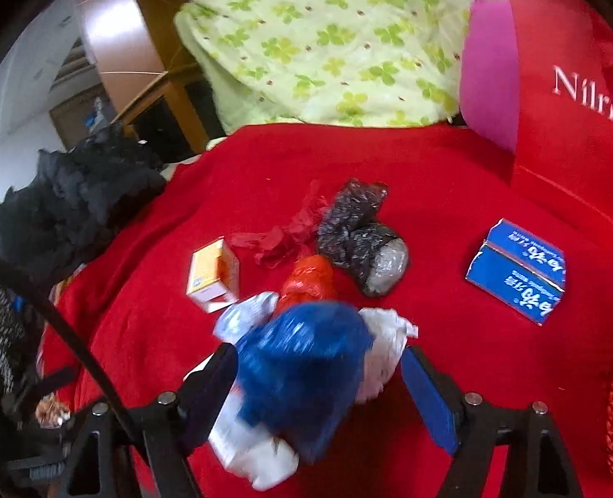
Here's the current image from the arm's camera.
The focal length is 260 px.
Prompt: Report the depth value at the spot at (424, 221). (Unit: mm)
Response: ~290 millimetres

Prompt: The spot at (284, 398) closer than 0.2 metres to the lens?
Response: yes

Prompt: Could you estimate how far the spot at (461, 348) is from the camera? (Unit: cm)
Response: ~16.8 centimetres

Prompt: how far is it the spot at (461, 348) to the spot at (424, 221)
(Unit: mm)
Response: ~168 millimetres

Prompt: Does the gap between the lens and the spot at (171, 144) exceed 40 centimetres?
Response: yes

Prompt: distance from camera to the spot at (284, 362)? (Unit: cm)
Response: ~11.6 centimetres

